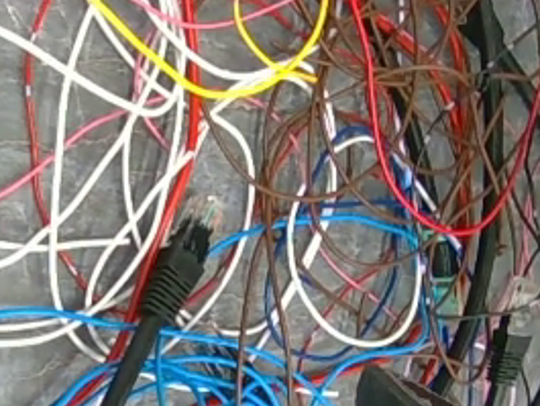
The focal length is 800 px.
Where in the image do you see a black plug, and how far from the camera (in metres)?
(170, 276), 0.235 metres

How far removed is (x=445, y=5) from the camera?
1.120 feet

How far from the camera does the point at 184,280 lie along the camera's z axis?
23.8 cm

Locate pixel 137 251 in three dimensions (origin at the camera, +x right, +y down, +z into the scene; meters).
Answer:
(-0.040, 0.015, 0.240)

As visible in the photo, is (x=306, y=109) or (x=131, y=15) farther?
(x=306, y=109)

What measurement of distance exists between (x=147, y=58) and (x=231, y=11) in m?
0.037

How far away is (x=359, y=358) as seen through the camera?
0.306 m

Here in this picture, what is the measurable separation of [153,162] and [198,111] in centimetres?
2.1

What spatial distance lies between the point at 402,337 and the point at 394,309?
12 millimetres

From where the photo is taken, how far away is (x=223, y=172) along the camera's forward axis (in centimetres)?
26.4

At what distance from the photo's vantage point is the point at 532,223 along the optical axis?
15.83 inches

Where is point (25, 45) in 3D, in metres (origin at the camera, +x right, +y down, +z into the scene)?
(-0.058, -0.037, 0.186)

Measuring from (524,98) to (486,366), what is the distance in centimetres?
12.5

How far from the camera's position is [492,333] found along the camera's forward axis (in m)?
0.347

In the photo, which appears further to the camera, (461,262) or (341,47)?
(461,262)

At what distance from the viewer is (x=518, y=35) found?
389 millimetres

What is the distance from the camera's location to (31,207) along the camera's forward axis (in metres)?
0.218

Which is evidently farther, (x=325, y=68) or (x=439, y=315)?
(x=439, y=315)
